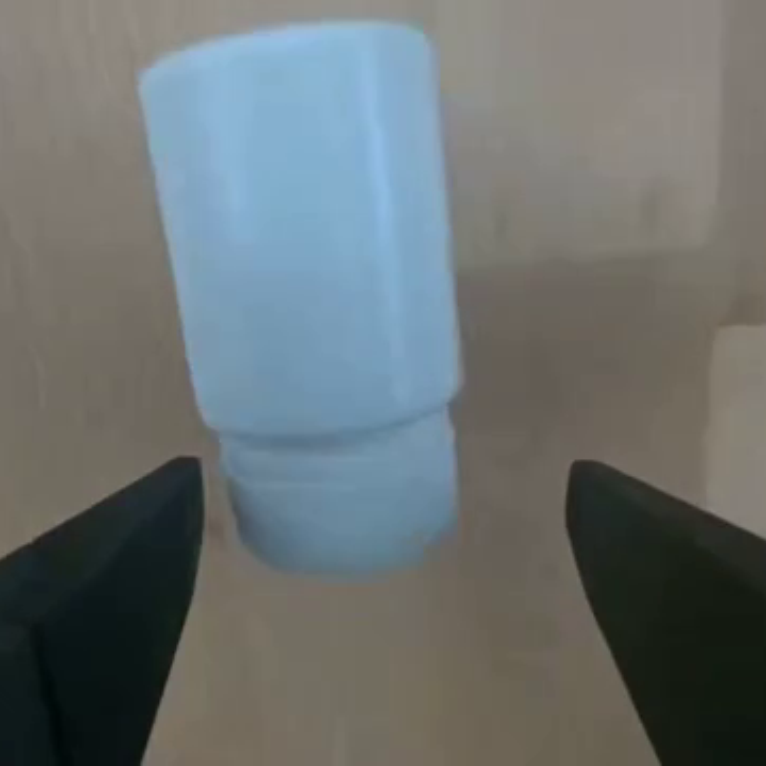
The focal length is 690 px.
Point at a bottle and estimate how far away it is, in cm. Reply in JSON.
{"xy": [290, 109], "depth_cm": 8.2}
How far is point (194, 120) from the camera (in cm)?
8.5
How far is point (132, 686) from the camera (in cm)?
7.8
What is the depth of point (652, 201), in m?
0.117
